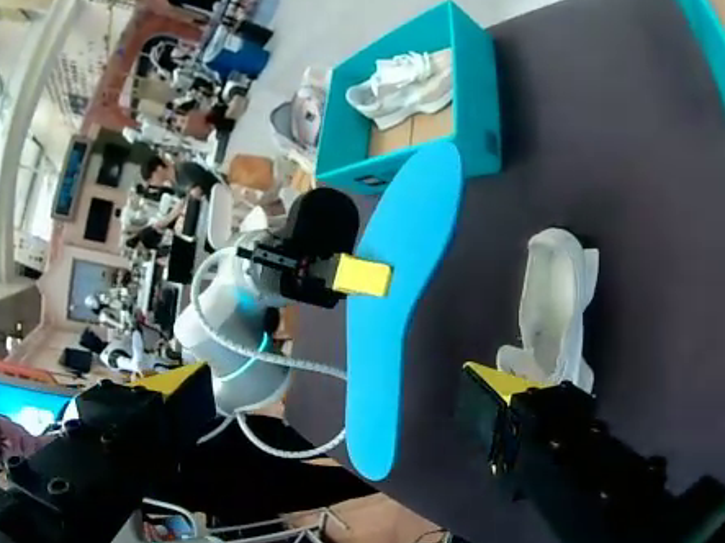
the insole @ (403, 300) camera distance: 219 millimeters
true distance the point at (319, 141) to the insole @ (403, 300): 596 millimeters
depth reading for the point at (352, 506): 1713 millimeters
